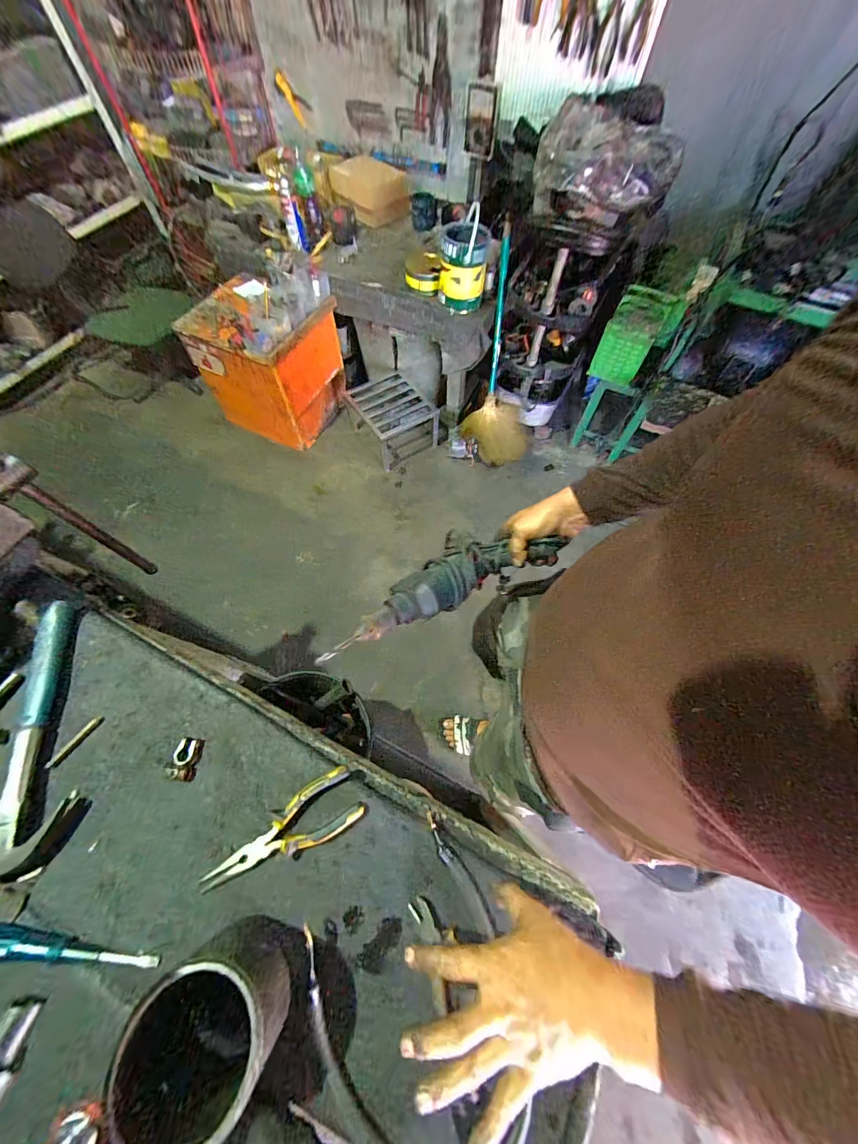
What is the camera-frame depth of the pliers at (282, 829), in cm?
45.7
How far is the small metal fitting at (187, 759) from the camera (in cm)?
49.2
